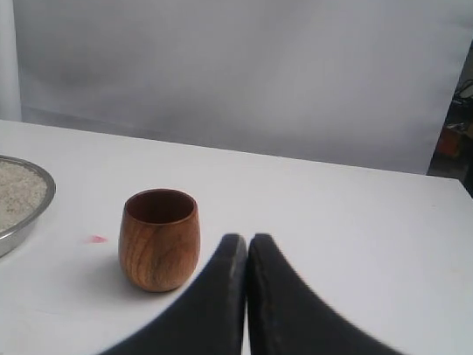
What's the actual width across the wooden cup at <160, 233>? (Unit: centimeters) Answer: 7.1cm
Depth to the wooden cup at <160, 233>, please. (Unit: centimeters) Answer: 36.1cm
